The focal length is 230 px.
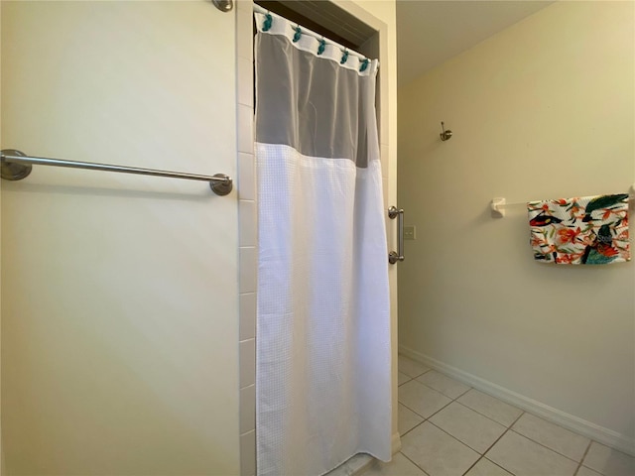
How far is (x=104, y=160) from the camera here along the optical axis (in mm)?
611

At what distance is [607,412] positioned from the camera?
1.21 metres

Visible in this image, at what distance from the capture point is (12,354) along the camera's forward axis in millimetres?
528

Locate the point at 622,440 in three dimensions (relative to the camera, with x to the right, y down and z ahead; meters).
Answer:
(1.53, 1.02, 1.15)

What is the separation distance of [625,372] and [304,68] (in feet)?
6.98

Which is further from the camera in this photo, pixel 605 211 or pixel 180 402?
pixel 605 211

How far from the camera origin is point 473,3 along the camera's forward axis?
1324 millimetres

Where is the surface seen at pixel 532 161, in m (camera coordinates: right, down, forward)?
(1.33, -0.48, 1.42)

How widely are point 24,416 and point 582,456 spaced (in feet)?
7.18

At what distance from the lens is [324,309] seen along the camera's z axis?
0.99 meters

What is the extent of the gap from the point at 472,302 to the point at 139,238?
6.66ft

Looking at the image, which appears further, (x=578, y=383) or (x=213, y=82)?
(x=578, y=383)

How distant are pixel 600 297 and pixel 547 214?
1.64 ft

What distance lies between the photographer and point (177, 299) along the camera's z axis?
0.70 metres

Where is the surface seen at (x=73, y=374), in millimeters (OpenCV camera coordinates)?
(-618, 346, 583)

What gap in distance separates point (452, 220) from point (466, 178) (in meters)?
0.32

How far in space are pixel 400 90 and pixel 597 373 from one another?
94.5 inches

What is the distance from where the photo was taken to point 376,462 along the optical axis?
1.12 m

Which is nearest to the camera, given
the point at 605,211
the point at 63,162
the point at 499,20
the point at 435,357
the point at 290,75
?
the point at 63,162

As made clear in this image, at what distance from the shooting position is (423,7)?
1.35 metres

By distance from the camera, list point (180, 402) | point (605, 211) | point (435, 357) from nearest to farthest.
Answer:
point (180, 402), point (605, 211), point (435, 357)

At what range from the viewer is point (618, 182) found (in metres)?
1.15
